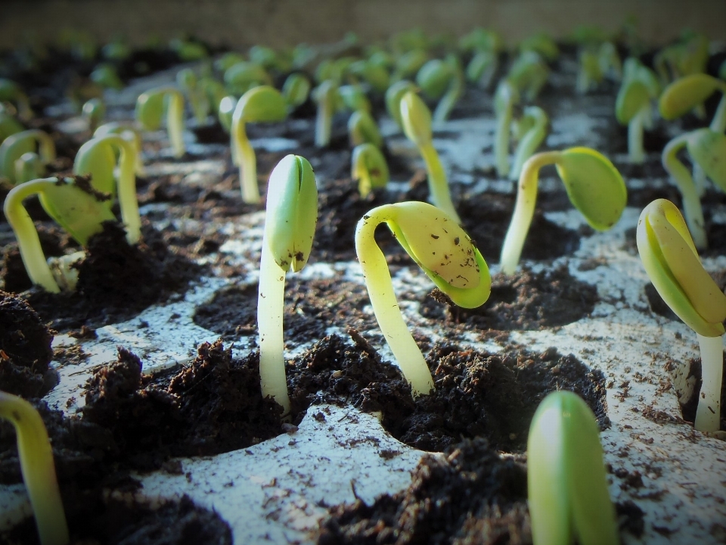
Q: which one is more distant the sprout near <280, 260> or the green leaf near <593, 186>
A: Farther: the green leaf
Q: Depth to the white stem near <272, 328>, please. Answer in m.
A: It's 0.154 m away.
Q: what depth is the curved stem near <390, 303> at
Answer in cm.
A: That's 15.3 cm.
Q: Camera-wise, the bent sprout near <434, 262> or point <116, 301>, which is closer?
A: Going with the bent sprout near <434, 262>.
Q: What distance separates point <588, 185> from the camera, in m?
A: It's about 0.176 m away.
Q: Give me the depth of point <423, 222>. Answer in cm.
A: Somewhere near 14.0 cm.
